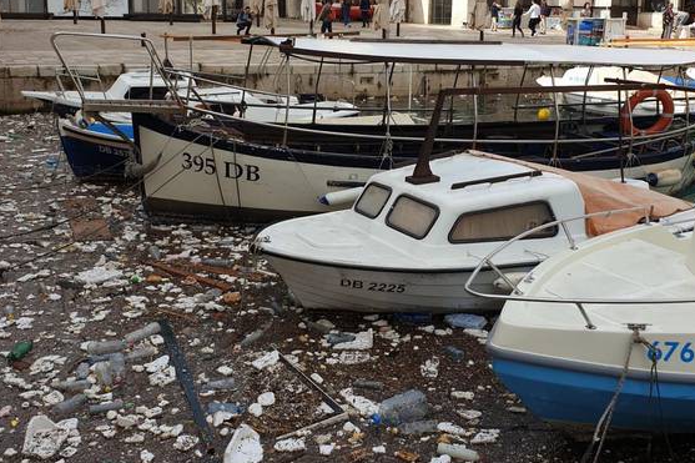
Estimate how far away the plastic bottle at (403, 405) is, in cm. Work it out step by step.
Edge pixels: (378, 414), (428, 402)
Real size ≈ 33.5 cm
Apparent size = √((428 - 378)² + (414 - 402)²) = 51 px
Focal length ≈ 750 px
Distance = focal length × real size / apparent size = 750 × 33.5 / 51 = 492.6 cm
